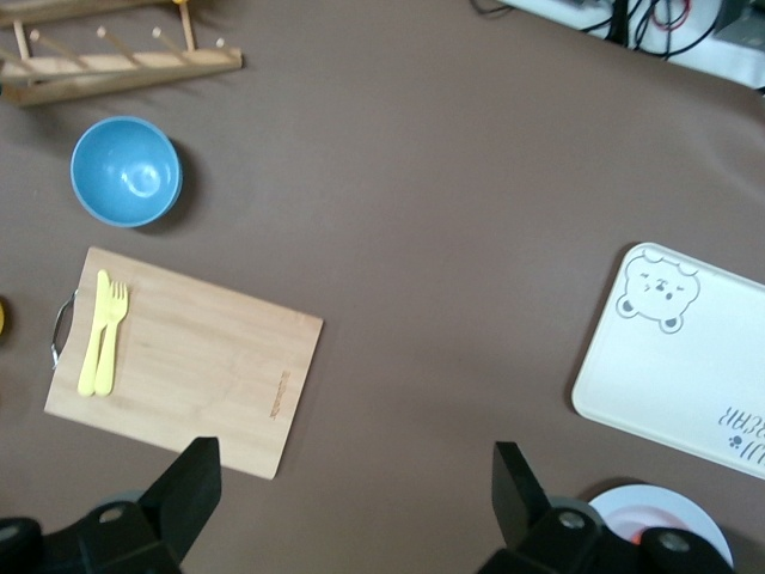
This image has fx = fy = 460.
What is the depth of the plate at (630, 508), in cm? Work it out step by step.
True size ~ 18.7 cm
Edge pixels: (591, 501), (721, 532)
Apparent size = sqrt((721 - 591)**2 + (532 - 501)**2) = 134 px
Distance = focal length * true size / apparent size = 460 * 18.7 / 134 = 64.2 cm
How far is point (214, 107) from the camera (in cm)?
63.1
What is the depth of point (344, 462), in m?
0.667
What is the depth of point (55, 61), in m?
0.567
